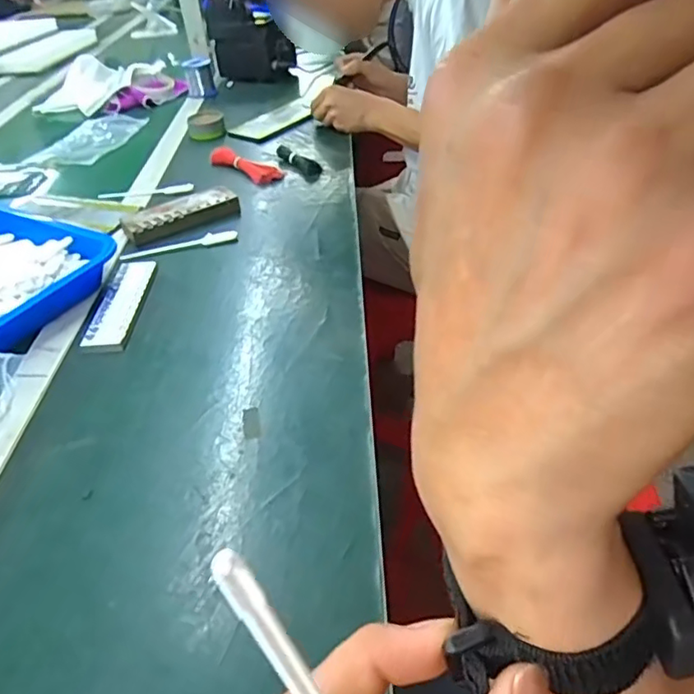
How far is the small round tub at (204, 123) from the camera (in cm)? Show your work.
Endpoints: (187, 125), (225, 125)
True size ≈ 6.4 cm
Size in pixels = 225 - 187 = 38 px
Focal length ≈ 580 px
Depth = focal length × true size / size in pixels = 580 × 6.4 / 38 = 97.7 cm
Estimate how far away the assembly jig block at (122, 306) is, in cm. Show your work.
Endpoints: (140, 261), (98, 351)
True size ≈ 10.7 cm
Size in pixels = √((140 - 98)² + (351 - 261)²) = 99 px
Depth = focal length × true size / size in pixels = 580 × 10.7 / 99 = 62.7 cm
